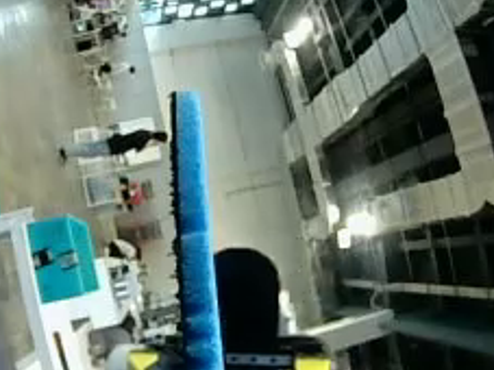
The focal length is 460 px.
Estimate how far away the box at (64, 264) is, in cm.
158.6
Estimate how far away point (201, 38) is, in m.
8.911
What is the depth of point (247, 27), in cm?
906.8
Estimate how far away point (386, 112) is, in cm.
752.2
